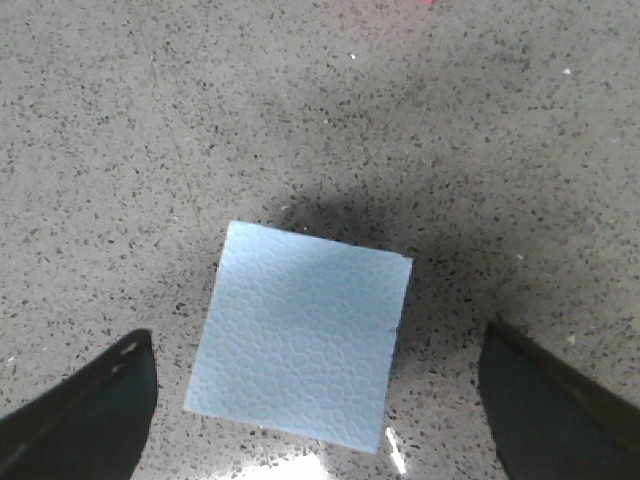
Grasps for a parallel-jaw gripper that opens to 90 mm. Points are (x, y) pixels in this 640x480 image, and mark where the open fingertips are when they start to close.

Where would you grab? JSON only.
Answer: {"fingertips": [[199, 305], [417, 352]]}

